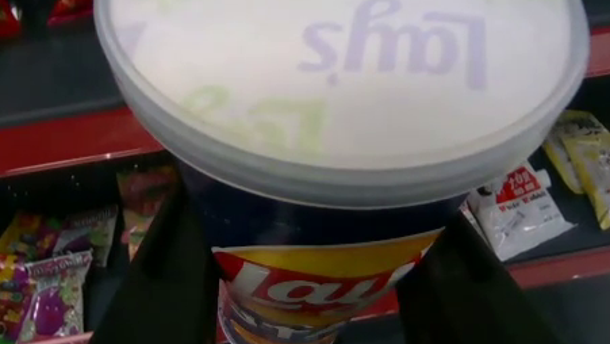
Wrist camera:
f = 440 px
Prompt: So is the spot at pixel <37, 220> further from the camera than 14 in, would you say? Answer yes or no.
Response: Yes

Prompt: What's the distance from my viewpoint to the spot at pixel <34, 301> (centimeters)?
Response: Estimated at 64.7 cm.

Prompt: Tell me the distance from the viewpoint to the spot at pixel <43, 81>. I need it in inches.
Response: It's roughly 14.6 in from the lens.

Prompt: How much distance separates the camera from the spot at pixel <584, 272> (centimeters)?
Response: Estimated at 72.6 cm.

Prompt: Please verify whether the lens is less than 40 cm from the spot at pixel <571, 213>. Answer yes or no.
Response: No

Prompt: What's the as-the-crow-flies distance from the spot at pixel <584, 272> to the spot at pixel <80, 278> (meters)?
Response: 0.790 m

